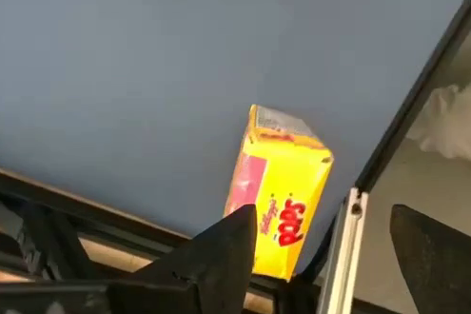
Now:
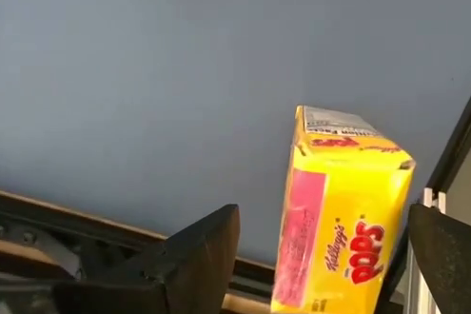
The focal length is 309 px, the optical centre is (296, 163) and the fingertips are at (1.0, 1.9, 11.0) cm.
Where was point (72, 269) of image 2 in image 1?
[14, 232]
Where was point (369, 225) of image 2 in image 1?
[295, 202]
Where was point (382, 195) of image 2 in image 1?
[307, 180]
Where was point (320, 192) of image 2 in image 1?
[261, 173]
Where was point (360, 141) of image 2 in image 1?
[296, 138]
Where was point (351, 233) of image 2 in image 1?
[281, 206]
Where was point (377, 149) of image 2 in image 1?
[308, 146]
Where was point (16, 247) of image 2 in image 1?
out of view
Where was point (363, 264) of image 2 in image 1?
[288, 231]
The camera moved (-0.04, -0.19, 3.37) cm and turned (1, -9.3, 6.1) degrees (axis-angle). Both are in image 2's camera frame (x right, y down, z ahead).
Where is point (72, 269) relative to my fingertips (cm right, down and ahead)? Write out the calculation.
In image 1: (14, 232)
Lens distortion: small
With the camera's turn undone = (14, 232) rotated by (-1, 9.3, -6.1) degrees = (101, 253)
Shift in x = 101 − 72 = 29 px
Pixels from centre = 101 − 296 = -195 px
Depth = (focal length × move right − pixels from centre × move ahead) / shift = (309 × (-0.04) − (-195) × 3.37) / 29 = (-12.36 − (-657.15)) / 29 = 644.79 / 29 = 22.2 cm
Right of the camera ≈ -16.3 cm
Down from the camera ≈ 7.7 cm
Offset = (right, down, depth) − fingertips = (-16.3, 7.7, 22.2) − (1.0, 1.9, 11.0) = (-17.3, 5.8, 11.2) cm
Is that point where the fingertips would close? no
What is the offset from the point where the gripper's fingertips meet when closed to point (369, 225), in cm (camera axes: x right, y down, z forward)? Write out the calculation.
In image 1: (295, 202)
Lens distortion: small
With the camera's turn undone = (295, 202) rotated by (-1, 9.3, -6.1) degrees = (350, 205)
Shift in y = 205 − 225 = -20 px
Pixels from centre = 205 − 163 = 42 px
Depth = (focal length × move down − pixels from centre × move ahead) / shift = (309 × (-0.19) − 42 × 3.37) / (-20) = (-58.71 − 141.54) / (-20) = -200.25 / (-20) = 10.0 cm
Right of the camera = (x − centre x) × depth / focal length = (369 − 296) × 10.0 / 309 = 2.4 cm
Down from the camera = (y − centre y) × depth / focal length = (225 − 163) × 10.0 / 309 = 2.0 cm
Offset = (right, down, depth) − fingertips = (2.4, 2.0, 10.0) − (1.0, 1.9, 11.0) = (1.4, 0.1, -1.0) cm
Is that point where the fingertips would close? yes
